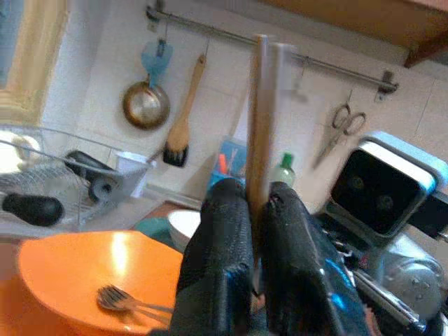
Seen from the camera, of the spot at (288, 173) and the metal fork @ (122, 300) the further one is the spot at (288, 173).
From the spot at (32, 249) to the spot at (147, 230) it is 0.236 m.
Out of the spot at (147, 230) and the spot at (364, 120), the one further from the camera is the spot at (364, 120).
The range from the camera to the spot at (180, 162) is 0.842 m.
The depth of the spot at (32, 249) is 0.258 m.
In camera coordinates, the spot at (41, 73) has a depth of 0.646 m.
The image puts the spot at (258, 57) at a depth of 0.073 m.
